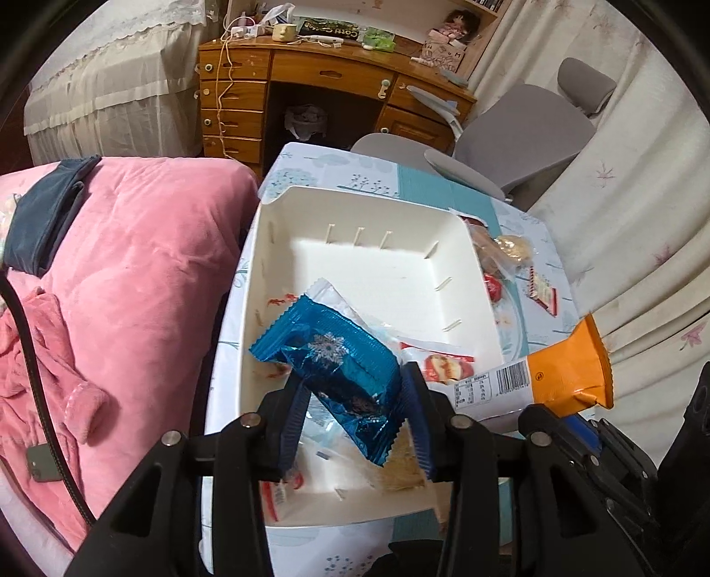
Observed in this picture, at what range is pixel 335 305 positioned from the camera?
0.12m

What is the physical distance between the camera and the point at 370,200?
0.977 ft

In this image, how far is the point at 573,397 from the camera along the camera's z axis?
94mm

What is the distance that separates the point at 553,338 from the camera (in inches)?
15.60

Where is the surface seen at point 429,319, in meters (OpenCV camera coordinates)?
(0.096, 0.023, 0.341)

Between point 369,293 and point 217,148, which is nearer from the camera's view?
point 369,293

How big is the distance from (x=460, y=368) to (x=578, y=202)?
0.56 metres

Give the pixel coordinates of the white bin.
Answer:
(266, 249)

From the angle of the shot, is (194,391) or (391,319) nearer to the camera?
(391,319)

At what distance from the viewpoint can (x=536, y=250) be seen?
0.50 m

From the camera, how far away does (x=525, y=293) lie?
423 mm

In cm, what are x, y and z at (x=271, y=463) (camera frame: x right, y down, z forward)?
(-2.2, 4.4, 6.3)

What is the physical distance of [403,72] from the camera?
0.75 m

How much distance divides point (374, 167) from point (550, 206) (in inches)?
18.54

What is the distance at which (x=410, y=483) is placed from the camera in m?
0.22

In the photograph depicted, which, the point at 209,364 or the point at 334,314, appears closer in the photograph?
the point at 334,314

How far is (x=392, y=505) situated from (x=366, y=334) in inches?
6.50

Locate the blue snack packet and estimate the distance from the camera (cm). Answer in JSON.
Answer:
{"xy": [337, 364], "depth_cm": 10.7}

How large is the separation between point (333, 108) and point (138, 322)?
1.48 meters
